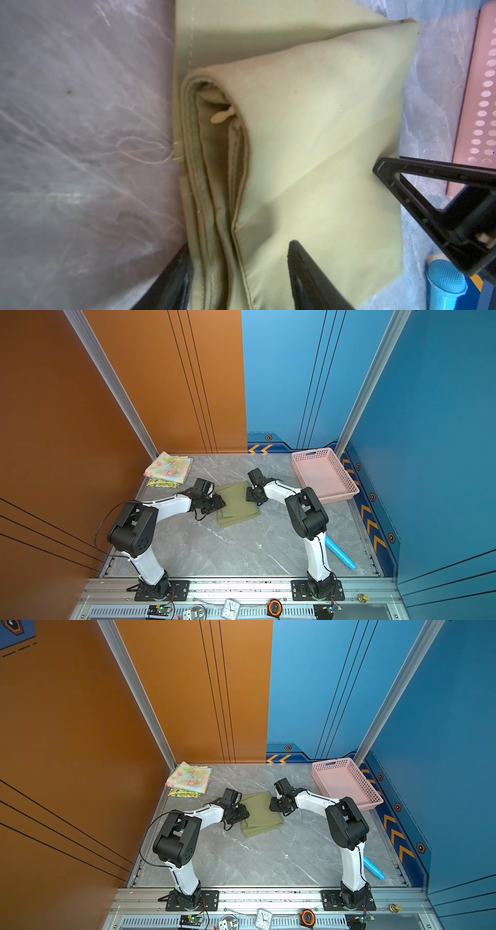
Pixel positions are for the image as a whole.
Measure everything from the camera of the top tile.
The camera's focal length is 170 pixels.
Operator: What is the forward (approach-axis) distance from the jaw tips to the skirt at pixel x=308, y=133? [millimetres] No need to be exact.
Robot: about 19 mm
Operator: Looking through the wrist camera, do I go up or down to face the skirt at pixel x=308, y=133 head-on?
Robot: up
Operator: How much left-right adjustment before the fingers are lined up with the skirt at pixel x=308, y=133? [millimetres] No need to be exact.
Robot: right: 33 mm
